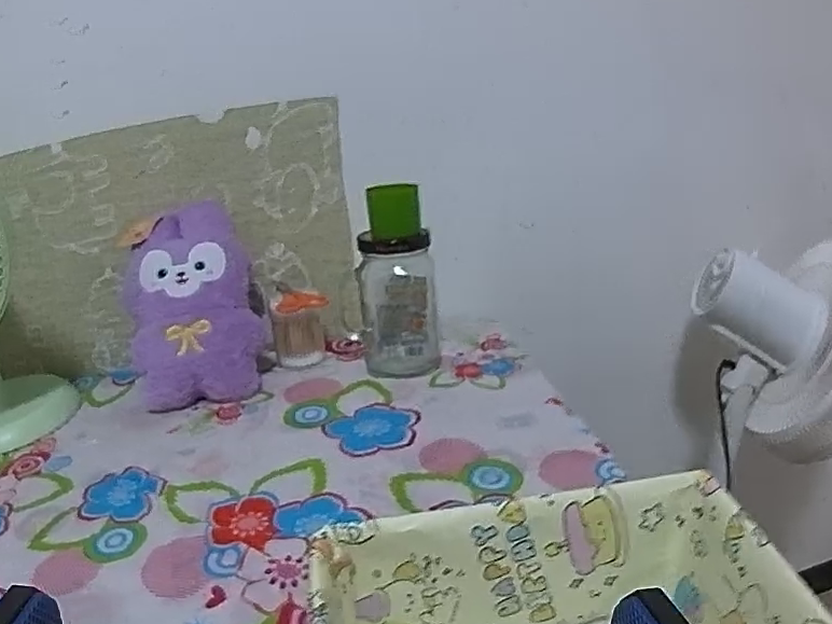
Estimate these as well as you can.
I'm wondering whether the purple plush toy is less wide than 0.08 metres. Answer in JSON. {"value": false}
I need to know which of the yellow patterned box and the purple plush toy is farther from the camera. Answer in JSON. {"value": "purple plush toy"}
